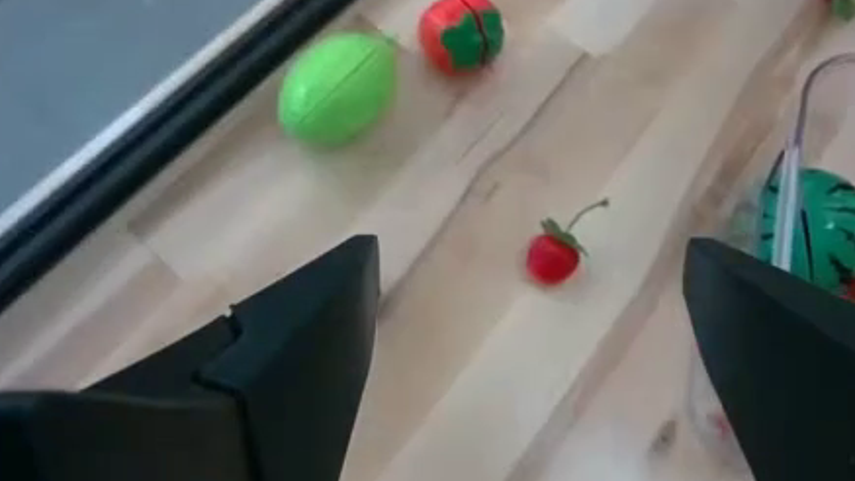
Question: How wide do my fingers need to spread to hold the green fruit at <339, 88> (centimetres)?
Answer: Best guess: 5.6 centimetres.

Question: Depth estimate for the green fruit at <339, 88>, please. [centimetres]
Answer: About 31.3 centimetres from the camera.

